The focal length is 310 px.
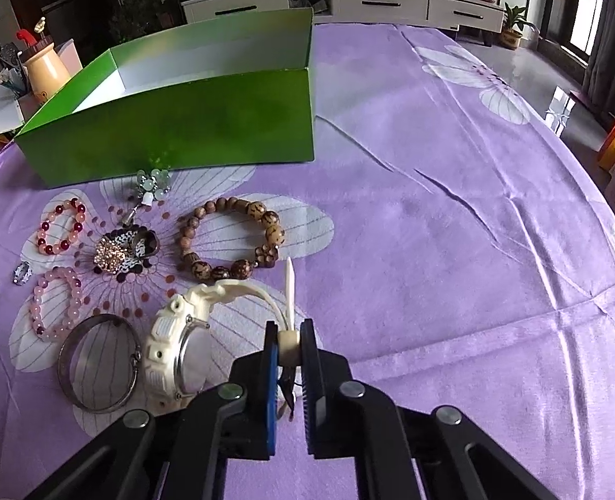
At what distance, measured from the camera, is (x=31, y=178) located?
10.13 inches

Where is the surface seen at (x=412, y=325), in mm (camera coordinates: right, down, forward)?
(54, 38, 150)

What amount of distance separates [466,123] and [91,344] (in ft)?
1.140

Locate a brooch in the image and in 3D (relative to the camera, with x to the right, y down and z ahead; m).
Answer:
(121, 253), at (-0.125, 0.002, 0.184)

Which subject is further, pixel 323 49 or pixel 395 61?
pixel 323 49

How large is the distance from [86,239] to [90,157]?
0.074 meters

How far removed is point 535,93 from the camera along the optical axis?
1.253 metres

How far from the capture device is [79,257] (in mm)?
187

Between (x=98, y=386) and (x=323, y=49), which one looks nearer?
(x=98, y=386)

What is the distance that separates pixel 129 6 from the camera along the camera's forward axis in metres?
1.219

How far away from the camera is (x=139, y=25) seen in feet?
4.419

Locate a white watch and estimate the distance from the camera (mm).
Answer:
(178,356), 103 mm

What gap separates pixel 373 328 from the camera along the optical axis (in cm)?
15.1

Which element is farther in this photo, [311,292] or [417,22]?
[417,22]

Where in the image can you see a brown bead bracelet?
(227,236)

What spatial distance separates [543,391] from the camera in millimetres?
119

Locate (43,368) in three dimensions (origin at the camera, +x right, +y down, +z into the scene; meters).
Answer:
(-0.170, 0.078, 0.138)

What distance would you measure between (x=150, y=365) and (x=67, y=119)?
209mm

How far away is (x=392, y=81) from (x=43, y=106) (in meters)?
0.375

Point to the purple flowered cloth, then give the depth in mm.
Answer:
(448, 250), 174 mm

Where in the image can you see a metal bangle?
(100,361)

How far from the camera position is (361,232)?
0.185 m

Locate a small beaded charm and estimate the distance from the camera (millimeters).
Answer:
(151, 184), 201 millimeters
